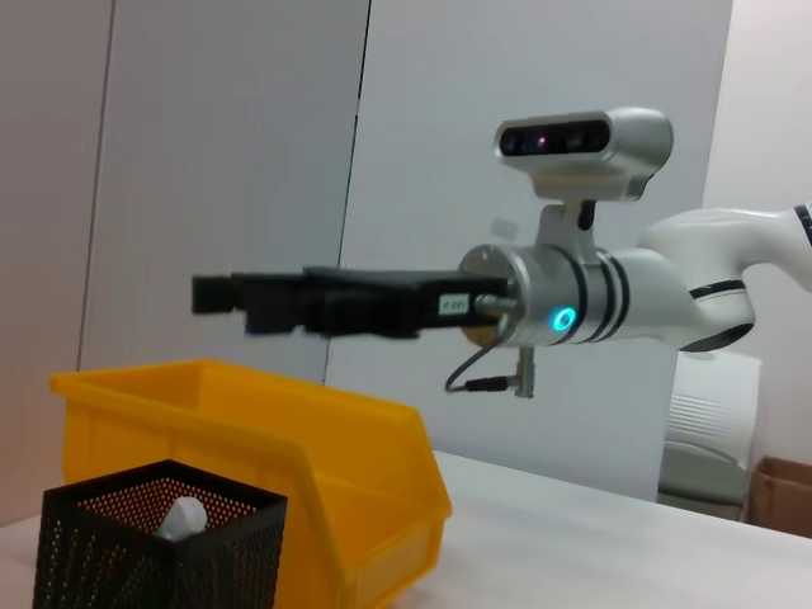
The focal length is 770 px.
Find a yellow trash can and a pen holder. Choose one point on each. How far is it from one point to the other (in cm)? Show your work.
Yellow trash can: pixel (319, 445), depth ≈ 54.5 cm
Pen holder: pixel (151, 558), depth ≈ 28.7 cm
Gap in the image plane ≈ 3.6 cm
Depth gap = 54.5 - 28.7 = 25.8 cm
Total distance = sqrt(gap in the image plane^2 + depth gap^2) = sqrt(3.6^2 + 25.8^2) = 26.0 cm
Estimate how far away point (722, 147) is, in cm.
268.7
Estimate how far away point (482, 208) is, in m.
0.901
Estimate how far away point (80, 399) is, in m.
0.464
